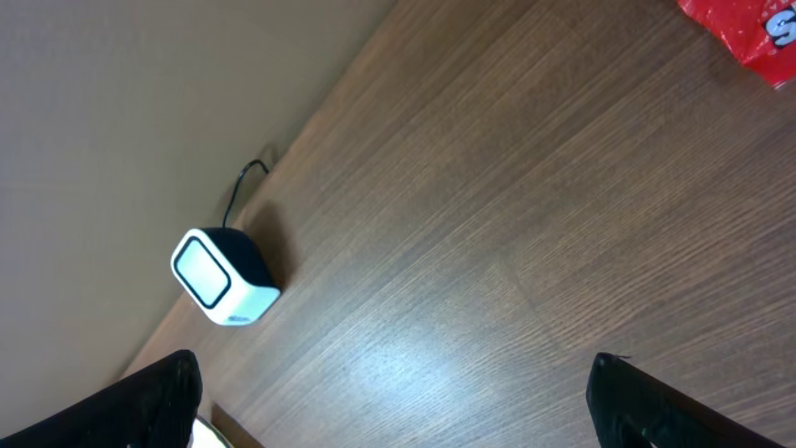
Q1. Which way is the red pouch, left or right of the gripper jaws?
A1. right

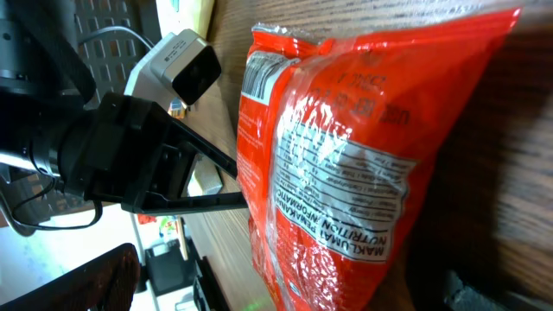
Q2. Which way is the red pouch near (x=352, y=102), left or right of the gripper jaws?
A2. right

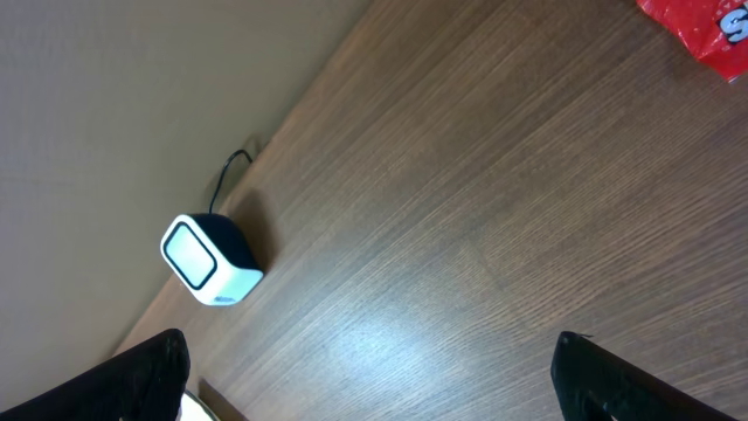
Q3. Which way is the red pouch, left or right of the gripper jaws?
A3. right

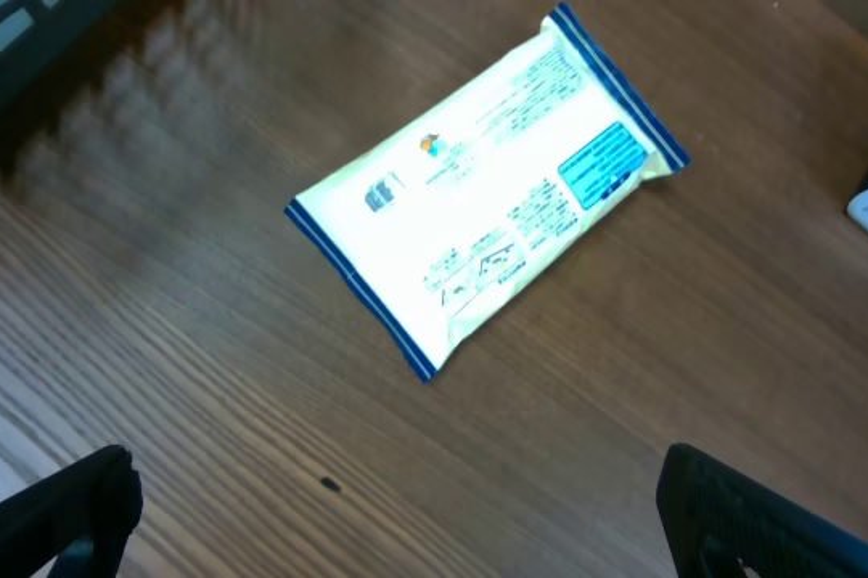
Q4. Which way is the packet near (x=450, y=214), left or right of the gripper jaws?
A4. right

